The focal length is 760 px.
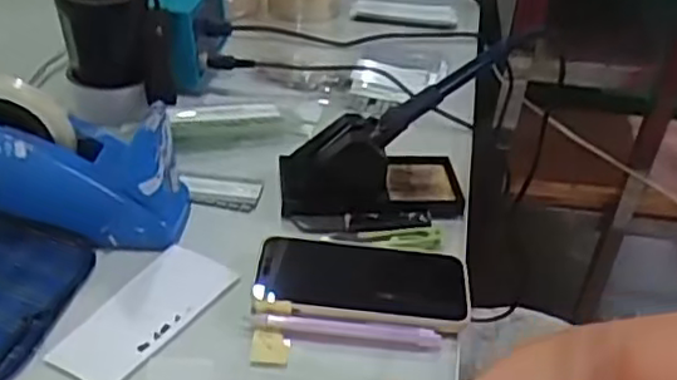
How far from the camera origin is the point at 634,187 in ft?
4.392

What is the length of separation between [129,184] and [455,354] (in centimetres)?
28.0

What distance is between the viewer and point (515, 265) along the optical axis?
4.754ft

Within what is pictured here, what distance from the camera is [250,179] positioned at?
0.696 m

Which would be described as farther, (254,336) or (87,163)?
(87,163)

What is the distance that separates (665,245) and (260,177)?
3.508 feet

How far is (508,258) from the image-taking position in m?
1.439

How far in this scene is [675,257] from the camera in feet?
4.930

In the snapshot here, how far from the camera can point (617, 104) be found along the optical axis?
1.578 metres

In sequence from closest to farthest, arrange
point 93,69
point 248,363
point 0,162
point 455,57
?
1. point 248,363
2. point 0,162
3. point 93,69
4. point 455,57

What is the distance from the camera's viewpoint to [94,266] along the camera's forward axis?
0.588 meters

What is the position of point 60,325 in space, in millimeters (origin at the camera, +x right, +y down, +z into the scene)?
(-196, 96, 526)

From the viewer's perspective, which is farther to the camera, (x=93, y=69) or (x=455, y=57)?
(x=455, y=57)

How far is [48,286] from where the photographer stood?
56.2 centimetres

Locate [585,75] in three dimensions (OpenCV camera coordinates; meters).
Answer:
(0.412, -0.189, 1.287)

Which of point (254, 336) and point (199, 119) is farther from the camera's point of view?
point (199, 119)

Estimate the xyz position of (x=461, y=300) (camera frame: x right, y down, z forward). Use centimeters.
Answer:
(9.6, 8.7, 58.9)

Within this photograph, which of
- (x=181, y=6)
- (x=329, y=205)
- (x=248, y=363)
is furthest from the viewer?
(x=181, y=6)

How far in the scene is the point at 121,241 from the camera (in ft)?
1.988

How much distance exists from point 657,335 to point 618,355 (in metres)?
0.024

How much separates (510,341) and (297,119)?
0.517 meters

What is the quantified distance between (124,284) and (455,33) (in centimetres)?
63.3

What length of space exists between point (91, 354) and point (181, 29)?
370 mm
